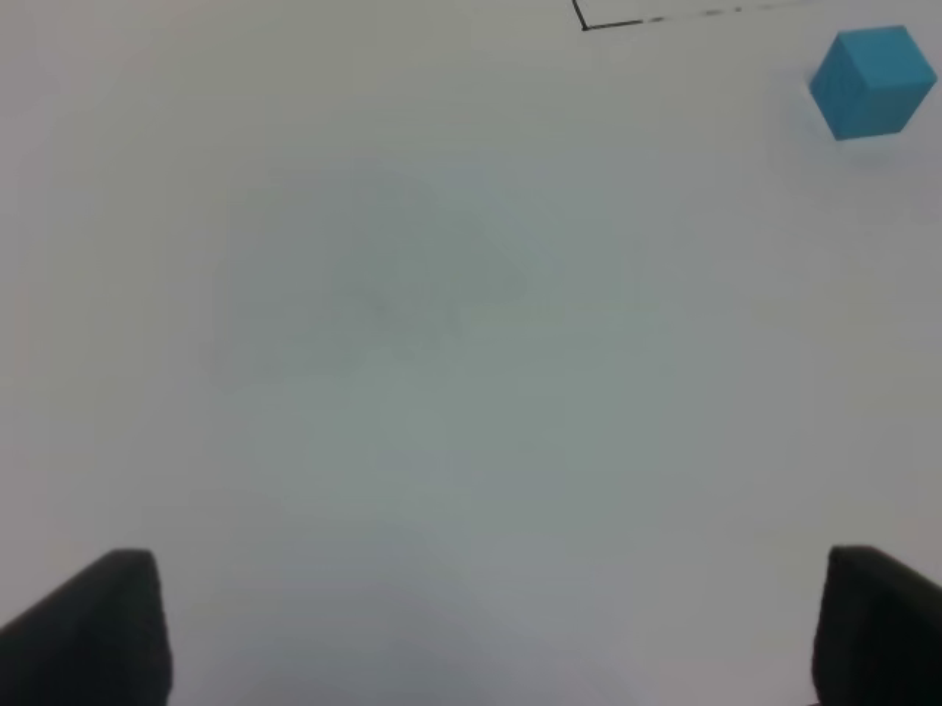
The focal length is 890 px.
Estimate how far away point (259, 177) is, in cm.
45.1
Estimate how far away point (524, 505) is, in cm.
37.9
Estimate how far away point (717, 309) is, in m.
0.435
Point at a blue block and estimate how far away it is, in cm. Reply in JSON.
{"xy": [875, 77], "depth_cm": 46.7}
